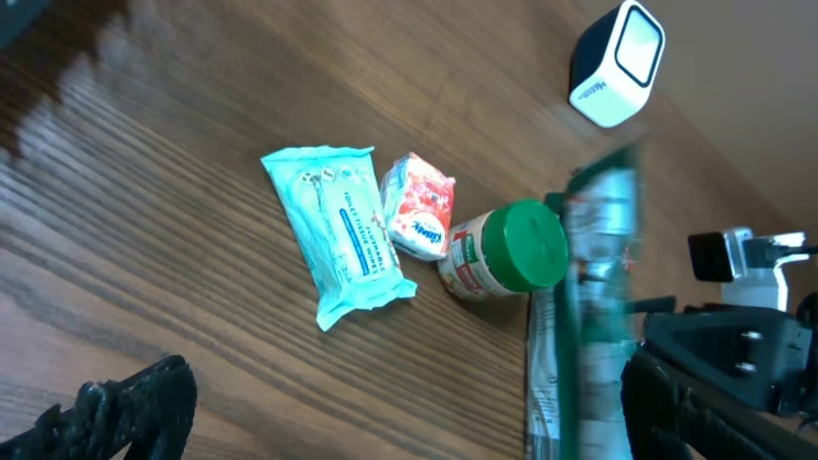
Question: Does moving the green-lidded jar leftward, as the camera sees it, eat into the gap between it and the teal wipes pack?
Answer: yes

Question: If the green-lidded jar drifted to the left in the image, would it gain clearance from the teal wipes pack?
Answer: no

